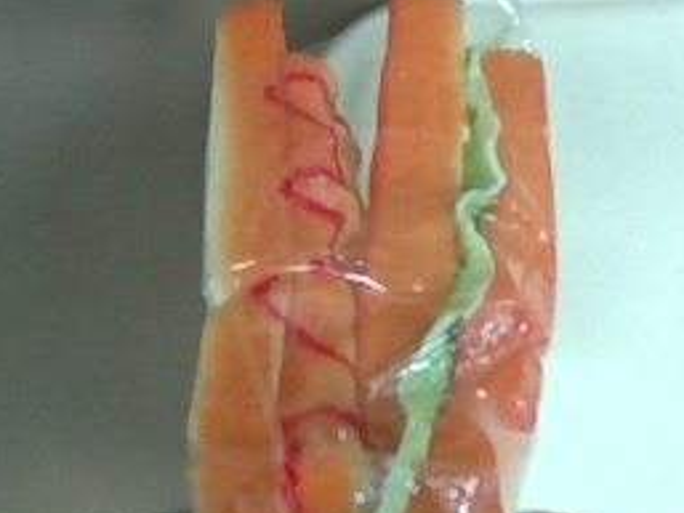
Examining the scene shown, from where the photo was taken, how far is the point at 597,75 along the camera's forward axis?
0.234 meters

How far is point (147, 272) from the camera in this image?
26.0 centimetres

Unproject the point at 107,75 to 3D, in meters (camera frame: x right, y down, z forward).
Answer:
(-0.053, -0.042, 0.240)

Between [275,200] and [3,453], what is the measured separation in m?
0.176

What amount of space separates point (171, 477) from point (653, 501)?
128 mm

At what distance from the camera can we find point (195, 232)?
255mm

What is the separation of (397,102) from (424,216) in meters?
0.020

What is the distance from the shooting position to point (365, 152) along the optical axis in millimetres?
157

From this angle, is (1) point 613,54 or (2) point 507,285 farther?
(1) point 613,54

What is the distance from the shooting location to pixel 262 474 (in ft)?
0.375

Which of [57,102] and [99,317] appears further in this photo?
[99,317]

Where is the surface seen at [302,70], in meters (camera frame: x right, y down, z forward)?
(-0.005, -0.026, 0.145)

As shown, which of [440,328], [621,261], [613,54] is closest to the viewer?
[440,328]

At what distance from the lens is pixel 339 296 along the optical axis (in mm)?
126

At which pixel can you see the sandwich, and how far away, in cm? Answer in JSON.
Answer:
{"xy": [363, 314], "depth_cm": 12.6}

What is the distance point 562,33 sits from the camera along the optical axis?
9.06 inches

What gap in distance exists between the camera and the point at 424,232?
0.131 meters

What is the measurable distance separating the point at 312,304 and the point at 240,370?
0.012 metres
